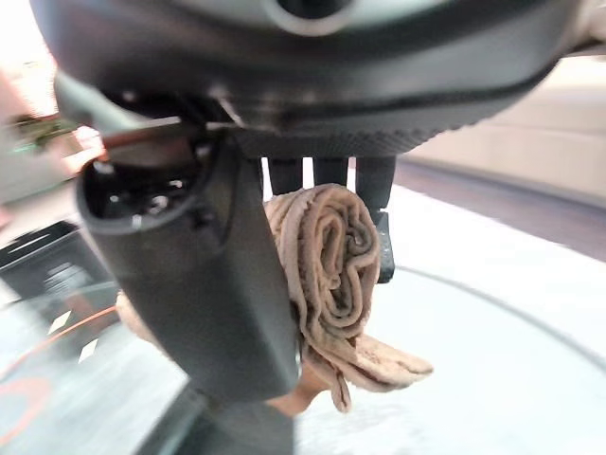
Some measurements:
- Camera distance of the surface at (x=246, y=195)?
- 6.7 cm
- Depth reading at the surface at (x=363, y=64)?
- 4.9 cm
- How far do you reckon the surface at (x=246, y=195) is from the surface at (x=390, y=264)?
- 7.0 cm
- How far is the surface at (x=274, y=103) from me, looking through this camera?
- 5.5 cm
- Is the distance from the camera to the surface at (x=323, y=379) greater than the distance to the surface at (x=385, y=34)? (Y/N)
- Y
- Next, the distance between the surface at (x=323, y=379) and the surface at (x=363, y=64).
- 9.7 cm
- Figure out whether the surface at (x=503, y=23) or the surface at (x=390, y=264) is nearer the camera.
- the surface at (x=503, y=23)
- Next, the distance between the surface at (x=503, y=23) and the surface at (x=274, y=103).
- 3.9 cm
